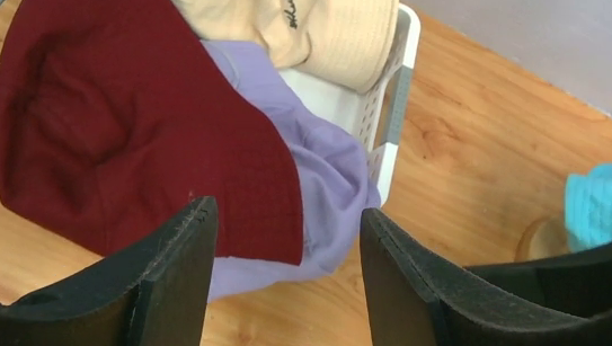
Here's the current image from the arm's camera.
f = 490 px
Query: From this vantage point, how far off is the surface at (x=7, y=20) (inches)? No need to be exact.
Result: Somewhere near 16 in.
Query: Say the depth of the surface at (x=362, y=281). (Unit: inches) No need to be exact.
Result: 18 in.
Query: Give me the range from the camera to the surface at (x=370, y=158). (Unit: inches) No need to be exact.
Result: That's 17 in.
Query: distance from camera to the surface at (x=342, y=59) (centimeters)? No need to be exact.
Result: Looks like 46 cm.
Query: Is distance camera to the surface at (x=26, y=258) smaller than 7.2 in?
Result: no
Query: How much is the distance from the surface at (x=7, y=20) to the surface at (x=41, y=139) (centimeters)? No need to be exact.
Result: Just about 18 cm.
